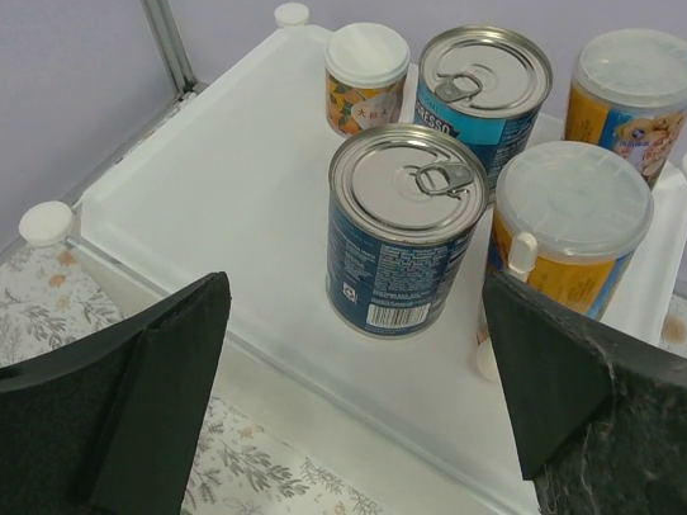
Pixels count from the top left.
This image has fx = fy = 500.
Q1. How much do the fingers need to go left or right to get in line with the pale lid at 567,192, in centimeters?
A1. For the pale lid at 567,192: 9.2 cm right.

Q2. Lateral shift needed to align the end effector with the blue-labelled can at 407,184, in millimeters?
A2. That's 26 mm right.

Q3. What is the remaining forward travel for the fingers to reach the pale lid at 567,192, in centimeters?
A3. About 6.7 cm.

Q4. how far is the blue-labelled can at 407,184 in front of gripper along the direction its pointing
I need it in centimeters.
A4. Around 10.5 cm to go.

